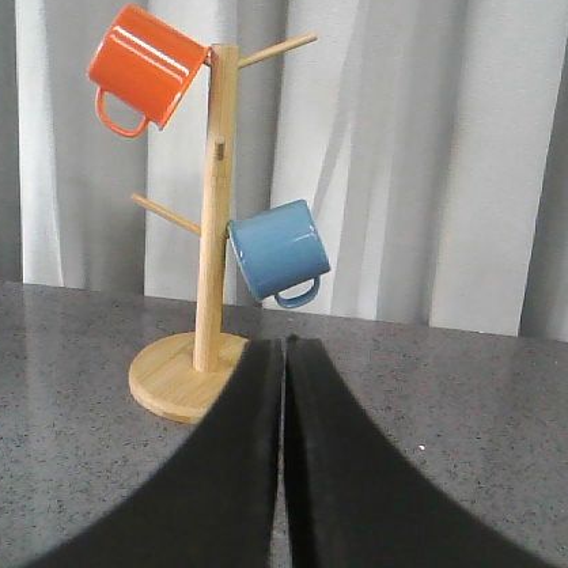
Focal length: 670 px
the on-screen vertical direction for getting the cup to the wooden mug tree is down
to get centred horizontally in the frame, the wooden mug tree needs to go right.
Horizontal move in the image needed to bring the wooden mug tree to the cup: right.
